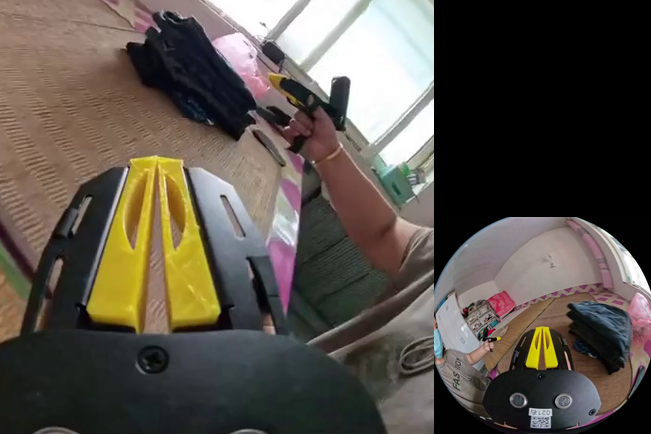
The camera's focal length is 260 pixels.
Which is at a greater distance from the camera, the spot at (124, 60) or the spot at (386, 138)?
I think the spot at (386, 138).
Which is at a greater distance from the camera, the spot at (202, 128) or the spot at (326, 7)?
I think the spot at (326, 7).
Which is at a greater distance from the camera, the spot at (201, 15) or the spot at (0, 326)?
I think the spot at (201, 15).
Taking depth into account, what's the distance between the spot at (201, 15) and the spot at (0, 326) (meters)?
It's about 2.60 m.
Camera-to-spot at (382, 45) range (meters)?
The depth is 1.93 m.
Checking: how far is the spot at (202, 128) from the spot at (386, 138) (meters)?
About 2.17 m, straight-line.
